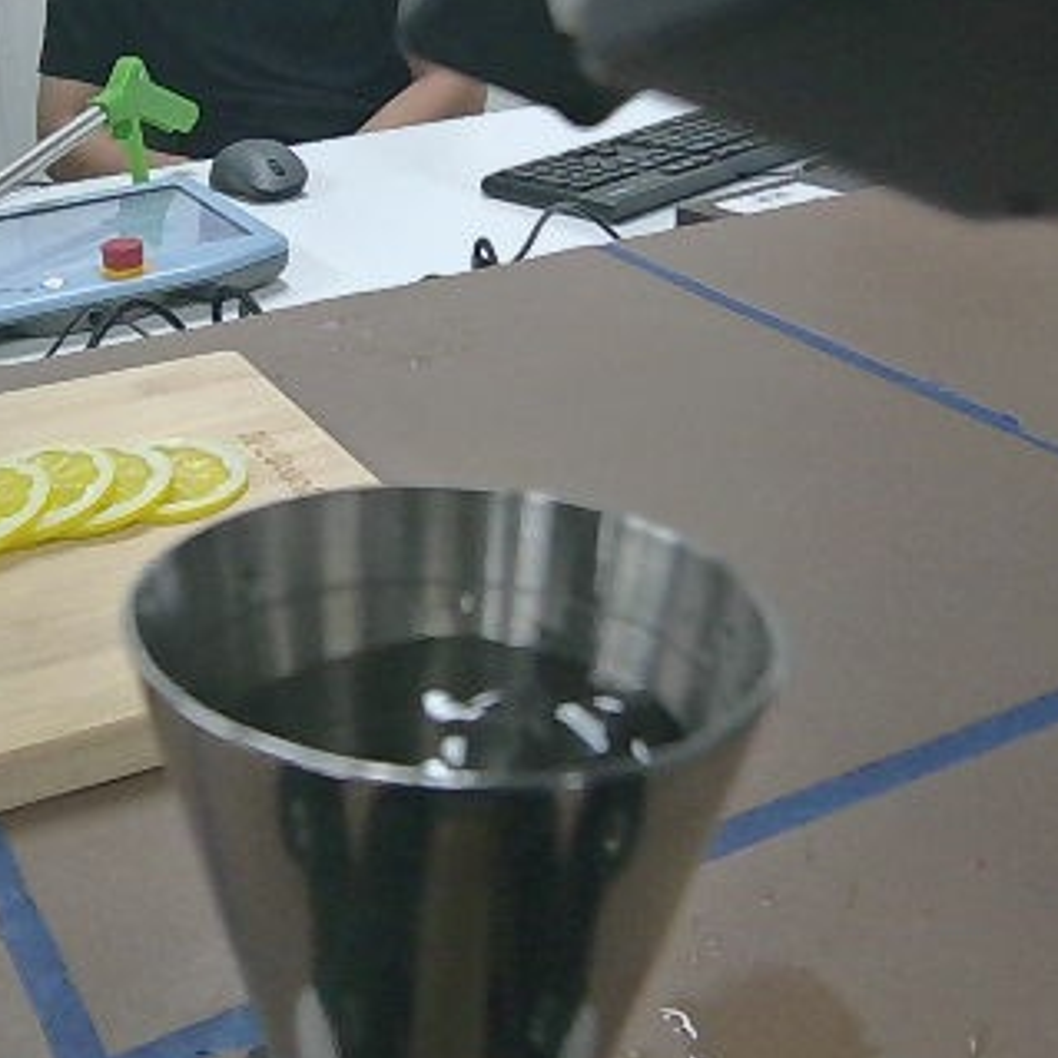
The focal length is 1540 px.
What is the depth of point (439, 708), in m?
0.137
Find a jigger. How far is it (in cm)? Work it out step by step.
Pixel: (442, 913)
Edge pixels: (180, 791), (727, 791)
Apparent size = 727 - 180 = 547 px
Physical size: about 3.7 cm
Depth = focal length * physical size / apparent size = 1540 * 3.7 / 547 = 10.4 cm
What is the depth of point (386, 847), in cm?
9.8
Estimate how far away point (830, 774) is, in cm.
38.8
